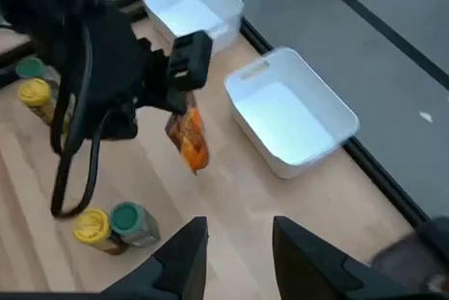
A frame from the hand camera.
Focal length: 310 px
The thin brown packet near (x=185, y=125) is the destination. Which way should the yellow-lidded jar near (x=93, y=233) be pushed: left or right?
right
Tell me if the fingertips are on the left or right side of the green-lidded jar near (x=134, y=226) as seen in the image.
right
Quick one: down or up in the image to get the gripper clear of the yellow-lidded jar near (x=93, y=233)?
up
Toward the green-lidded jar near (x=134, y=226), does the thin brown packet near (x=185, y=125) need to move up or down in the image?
down
